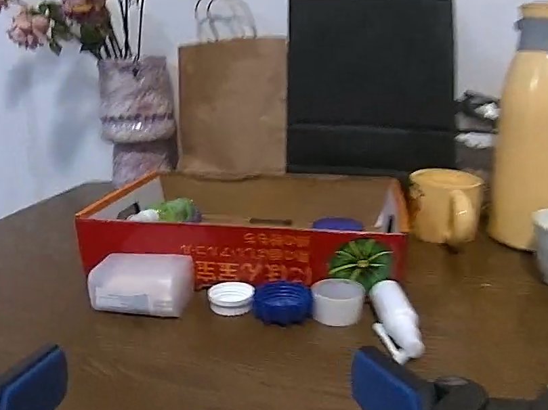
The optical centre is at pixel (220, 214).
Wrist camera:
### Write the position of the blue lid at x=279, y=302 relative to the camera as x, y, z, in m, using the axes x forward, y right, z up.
[0.421, 0.056, -0.059]

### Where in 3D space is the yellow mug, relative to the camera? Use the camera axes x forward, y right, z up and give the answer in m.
[0.562, 0.280, 0.041]

